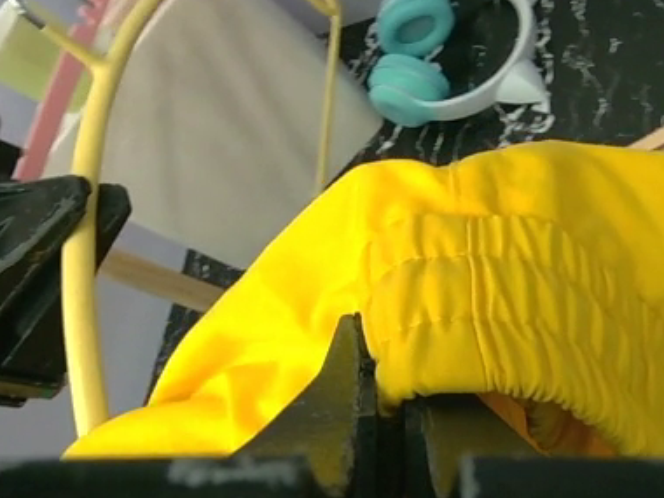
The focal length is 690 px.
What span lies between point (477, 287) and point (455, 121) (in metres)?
0.644

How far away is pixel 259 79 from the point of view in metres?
0.709

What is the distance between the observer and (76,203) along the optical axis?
210mm

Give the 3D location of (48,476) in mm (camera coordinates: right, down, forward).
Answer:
(-14, 11, 36)

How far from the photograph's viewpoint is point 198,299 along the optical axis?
62.1 cm

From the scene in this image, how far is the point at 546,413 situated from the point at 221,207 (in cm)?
70.7

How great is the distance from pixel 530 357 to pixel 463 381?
0.014m

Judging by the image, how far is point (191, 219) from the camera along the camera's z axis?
798mm

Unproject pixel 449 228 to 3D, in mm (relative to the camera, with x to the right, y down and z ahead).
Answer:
(22, -4, 126)

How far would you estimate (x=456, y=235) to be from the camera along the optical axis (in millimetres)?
125

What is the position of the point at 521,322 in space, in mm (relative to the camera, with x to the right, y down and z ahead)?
(32, 12, 111)

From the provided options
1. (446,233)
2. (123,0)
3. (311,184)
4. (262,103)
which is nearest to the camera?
(446,233)

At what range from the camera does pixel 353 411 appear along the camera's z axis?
0.311ft

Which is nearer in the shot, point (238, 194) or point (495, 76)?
point (495, 76)

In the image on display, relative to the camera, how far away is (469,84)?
740 mm

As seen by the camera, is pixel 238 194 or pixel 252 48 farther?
pixel 238 194

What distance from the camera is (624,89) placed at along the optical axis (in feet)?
1.988

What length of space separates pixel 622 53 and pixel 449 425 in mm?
629

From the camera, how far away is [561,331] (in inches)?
4.46

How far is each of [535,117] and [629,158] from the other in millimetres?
503

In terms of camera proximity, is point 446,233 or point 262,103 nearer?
point 446,233

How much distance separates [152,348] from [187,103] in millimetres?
398

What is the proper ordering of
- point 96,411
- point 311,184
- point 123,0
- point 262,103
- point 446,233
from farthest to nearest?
point 311,184, point 262,103, point 123,0, point 96,411, point 446,233
